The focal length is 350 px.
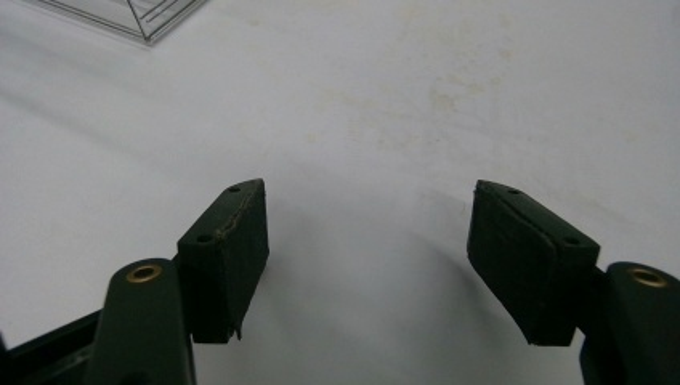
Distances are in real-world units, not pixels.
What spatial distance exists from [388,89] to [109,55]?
0.433 feet

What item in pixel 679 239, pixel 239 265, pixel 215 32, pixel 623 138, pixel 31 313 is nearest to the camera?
pixel 239 265

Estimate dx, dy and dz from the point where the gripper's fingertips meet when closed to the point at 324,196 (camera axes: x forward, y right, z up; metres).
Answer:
(0.016, -0.014, 0.005)

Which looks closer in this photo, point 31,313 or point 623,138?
point 31,313

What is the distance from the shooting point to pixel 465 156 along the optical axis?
0.142m

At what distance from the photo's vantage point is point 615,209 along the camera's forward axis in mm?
132

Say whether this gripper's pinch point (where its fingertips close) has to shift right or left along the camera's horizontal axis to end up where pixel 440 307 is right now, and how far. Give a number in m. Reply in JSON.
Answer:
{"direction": "right", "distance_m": 0.023}

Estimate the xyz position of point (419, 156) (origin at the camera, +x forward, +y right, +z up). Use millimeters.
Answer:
(141, 32, 14)

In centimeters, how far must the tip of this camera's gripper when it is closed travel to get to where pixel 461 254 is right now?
3.7

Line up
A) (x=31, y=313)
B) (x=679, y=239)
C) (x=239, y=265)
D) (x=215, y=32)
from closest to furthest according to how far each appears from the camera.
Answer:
(x=239, y=265)
(x=31, y=313)
(x=679, y=239)
(x=215, y=32)

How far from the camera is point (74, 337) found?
6.0 centimetres

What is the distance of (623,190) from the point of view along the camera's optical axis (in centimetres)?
13.7

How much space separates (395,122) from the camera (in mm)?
149

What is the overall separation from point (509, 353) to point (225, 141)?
124mm

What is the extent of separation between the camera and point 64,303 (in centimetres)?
10.5

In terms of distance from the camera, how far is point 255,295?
11.0cm

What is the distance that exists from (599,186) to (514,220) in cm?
8.8

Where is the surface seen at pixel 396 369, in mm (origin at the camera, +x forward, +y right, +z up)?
(101, 17, -51)

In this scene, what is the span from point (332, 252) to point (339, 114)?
0.063 metres

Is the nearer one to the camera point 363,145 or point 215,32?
point 363,145

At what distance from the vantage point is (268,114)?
0.148 metres

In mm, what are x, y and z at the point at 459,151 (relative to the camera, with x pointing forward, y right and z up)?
(143, 49, 17)

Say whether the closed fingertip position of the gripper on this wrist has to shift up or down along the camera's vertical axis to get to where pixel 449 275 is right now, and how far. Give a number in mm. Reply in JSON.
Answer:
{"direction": "down", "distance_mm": 21}

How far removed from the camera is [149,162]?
13.3cm

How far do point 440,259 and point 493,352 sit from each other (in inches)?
1.24

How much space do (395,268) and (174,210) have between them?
8.0 centimetres

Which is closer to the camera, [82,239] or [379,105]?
[82,239]
